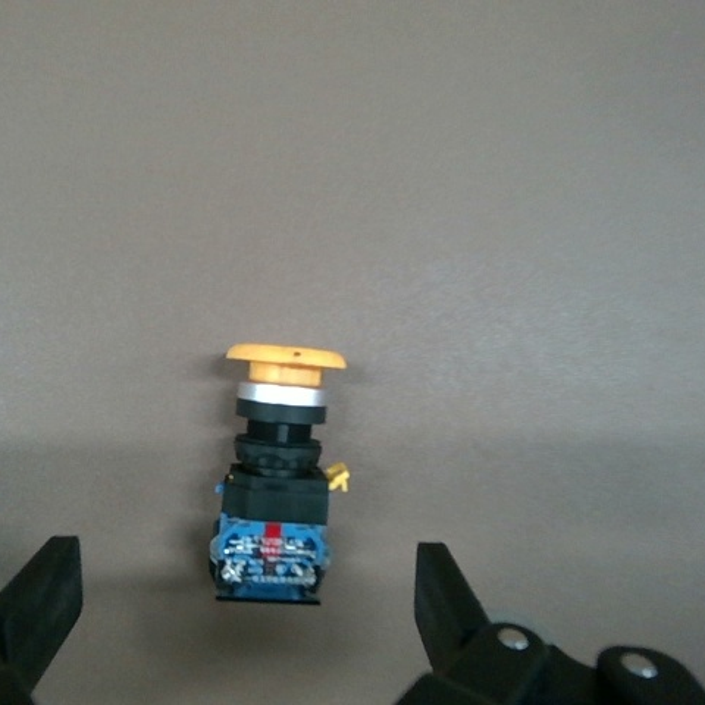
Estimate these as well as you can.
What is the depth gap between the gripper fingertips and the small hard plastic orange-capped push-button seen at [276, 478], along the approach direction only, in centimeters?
0.5 cm.
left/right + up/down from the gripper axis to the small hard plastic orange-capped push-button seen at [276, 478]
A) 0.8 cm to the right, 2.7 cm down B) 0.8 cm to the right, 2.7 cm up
B
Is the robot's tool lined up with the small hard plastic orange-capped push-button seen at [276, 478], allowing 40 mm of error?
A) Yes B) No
A
